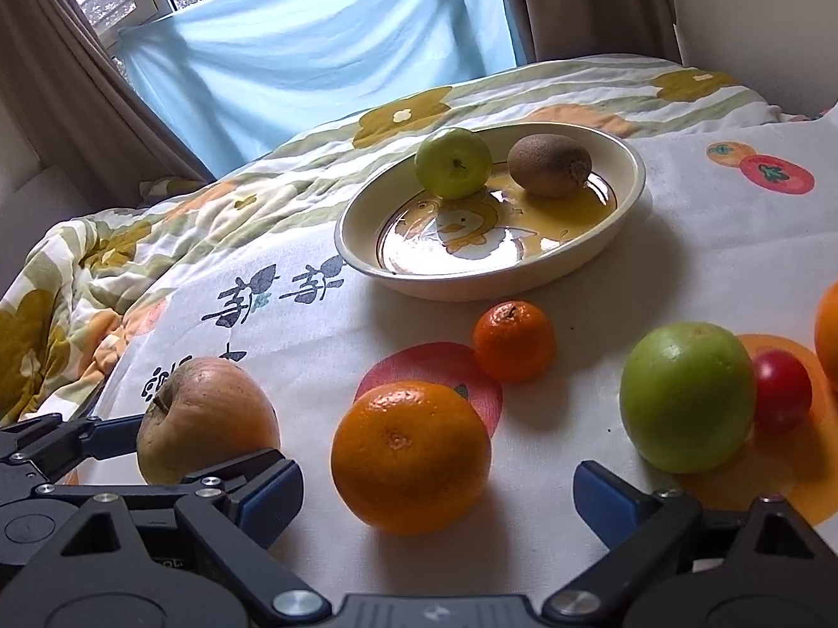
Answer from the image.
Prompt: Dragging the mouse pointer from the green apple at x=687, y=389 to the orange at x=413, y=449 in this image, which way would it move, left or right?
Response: left

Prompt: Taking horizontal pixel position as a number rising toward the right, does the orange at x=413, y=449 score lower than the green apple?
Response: yes

